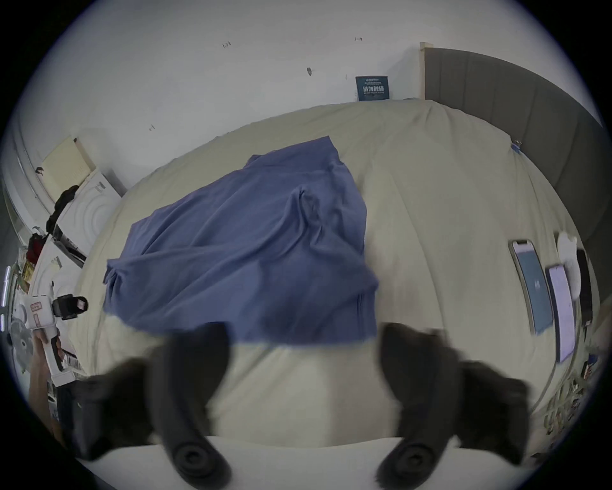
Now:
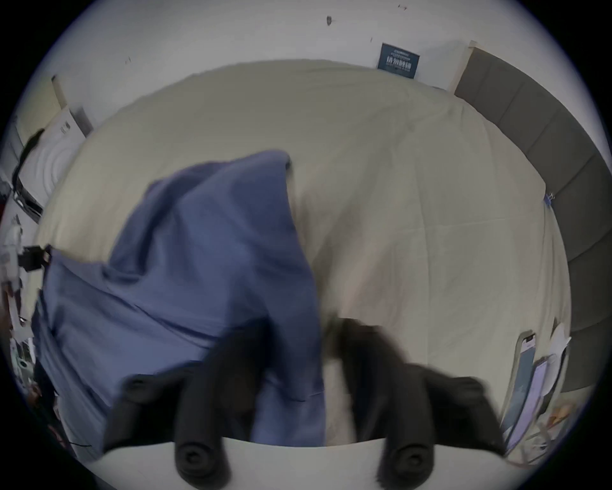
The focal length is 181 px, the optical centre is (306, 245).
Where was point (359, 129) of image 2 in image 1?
[338, 154]
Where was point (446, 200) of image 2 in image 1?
[391, 171]
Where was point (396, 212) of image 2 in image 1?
[361, 183]
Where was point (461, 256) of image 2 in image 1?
[403, 191]
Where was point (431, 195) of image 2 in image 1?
[380, 171]
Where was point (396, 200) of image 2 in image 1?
[360, 178]
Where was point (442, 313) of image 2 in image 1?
[396, 214]
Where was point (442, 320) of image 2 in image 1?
[397, 216]
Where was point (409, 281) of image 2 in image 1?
[373, 205]
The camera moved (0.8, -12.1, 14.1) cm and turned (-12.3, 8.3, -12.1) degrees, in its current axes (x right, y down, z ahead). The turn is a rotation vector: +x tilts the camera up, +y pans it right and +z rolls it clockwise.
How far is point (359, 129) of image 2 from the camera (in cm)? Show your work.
Match in image 1: (338, 154)
Lens distortion: too large to triangulate
Depth by eye ≈ 17.6 cm
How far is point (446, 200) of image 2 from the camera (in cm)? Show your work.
Match in image 1: (391, 171)
Lens distortion: too large to triangulate
Depth by eye ≈ 13.9 cm
